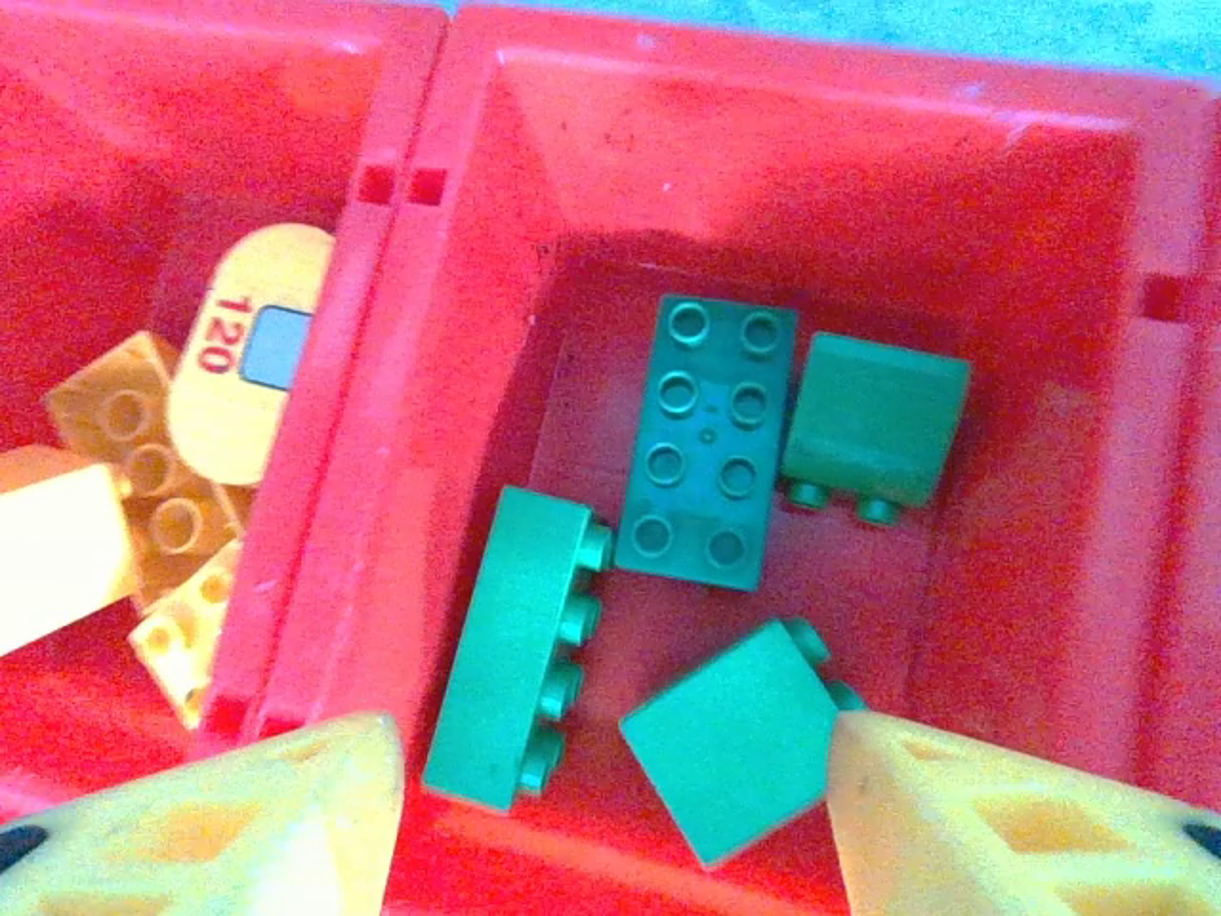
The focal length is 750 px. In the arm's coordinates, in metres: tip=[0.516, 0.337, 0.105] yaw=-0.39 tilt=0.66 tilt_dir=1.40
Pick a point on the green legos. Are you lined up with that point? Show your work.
Green legos: pixel (710, 436)
Where the gripper would land if lowered vertically: (660, 700)
Error right in the image: about 0.011 m
Error up in the image: about 0.054 m
Image right, in the arm's axes = (cos(yaw), sin(yaw)) = (cos(-0.39), sin(-0.39)) = (0.925, -0.380)
Image up, in the arm's axes = (-sin(yaw), cos(yaw)) = (0.380, 0.925)
Move = error right * image right + error up * image up = 0.011 * (0.925, -0.380) + 0.054 * (0.380, 0.925) = (0.031, 0.046) m
Target = tip + move = (0.516, 0.337) + (0.031, 0.046) = (0.547, 0.383) m
Distance to move = sqrt(0.031^2 + 0.046^2) = 0.055 m
Lined up (within 0.02 m)? 0.055 >= 0.02, so no
